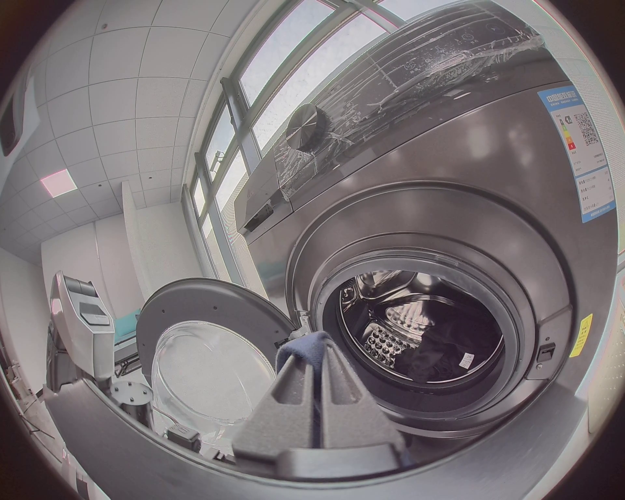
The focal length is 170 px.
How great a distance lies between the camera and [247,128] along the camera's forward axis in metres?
1.39

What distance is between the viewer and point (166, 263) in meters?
2.90

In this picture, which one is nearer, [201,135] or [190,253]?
[201,135]

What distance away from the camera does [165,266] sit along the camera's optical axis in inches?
112.63

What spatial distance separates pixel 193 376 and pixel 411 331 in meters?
0.61

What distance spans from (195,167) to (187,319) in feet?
12.06

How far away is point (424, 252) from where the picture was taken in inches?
5.85

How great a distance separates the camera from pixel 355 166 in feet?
0.53

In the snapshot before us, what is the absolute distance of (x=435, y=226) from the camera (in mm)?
138

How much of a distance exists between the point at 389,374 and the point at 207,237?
3.75 meters

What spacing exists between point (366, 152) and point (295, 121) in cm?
10.2

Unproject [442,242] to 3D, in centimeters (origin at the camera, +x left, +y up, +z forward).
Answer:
(-12.2, 0.6, 13.8)

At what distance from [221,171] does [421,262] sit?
2544 millimetres

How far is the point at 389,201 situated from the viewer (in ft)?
0.52

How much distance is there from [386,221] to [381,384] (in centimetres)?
33.9

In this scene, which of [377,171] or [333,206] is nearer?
[377,171]

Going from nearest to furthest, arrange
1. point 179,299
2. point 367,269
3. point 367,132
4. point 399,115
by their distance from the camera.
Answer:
point 399,115 → point 367,132 → point 367,269 → point 179,299

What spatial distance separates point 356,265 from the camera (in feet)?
0.68

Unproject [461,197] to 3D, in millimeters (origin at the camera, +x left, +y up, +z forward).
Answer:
(-125, 44, 112)

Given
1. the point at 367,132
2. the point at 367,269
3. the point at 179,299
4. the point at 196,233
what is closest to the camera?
the point at 367,132

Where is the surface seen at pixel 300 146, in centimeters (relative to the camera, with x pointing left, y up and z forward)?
(1.5, 12.0, 18.0)

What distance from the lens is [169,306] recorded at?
0.890 ft

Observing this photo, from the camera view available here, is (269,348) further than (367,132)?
Yes
